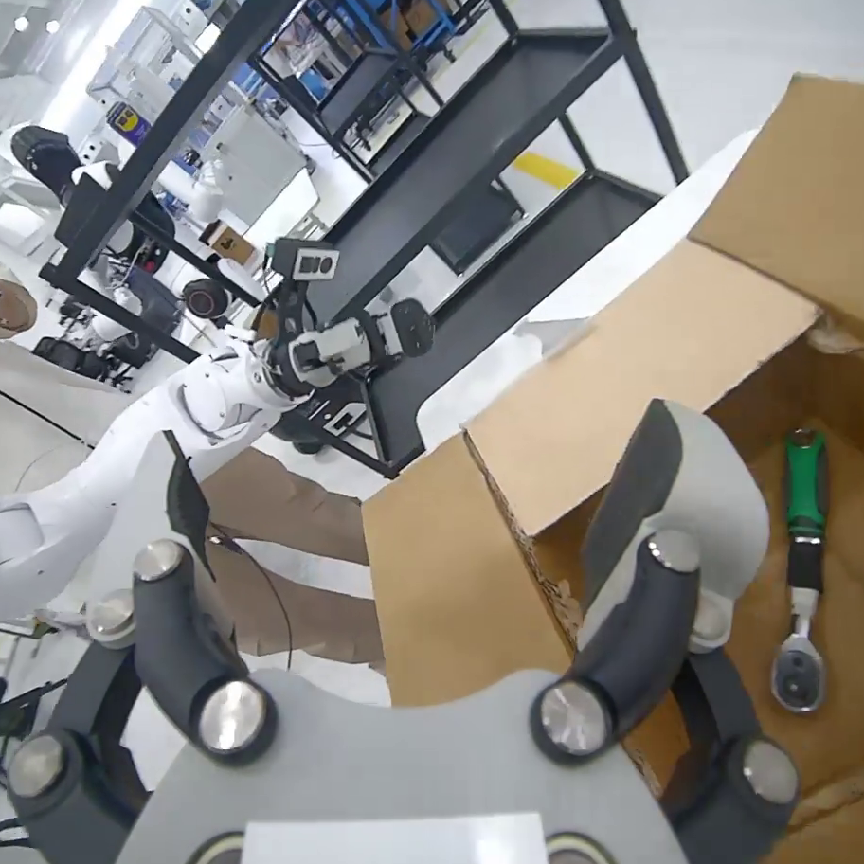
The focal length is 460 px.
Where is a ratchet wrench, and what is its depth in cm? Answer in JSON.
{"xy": [801, 567], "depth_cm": 30.2}
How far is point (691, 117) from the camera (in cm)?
140.5
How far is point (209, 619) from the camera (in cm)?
7.5
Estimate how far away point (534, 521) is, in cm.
30.2
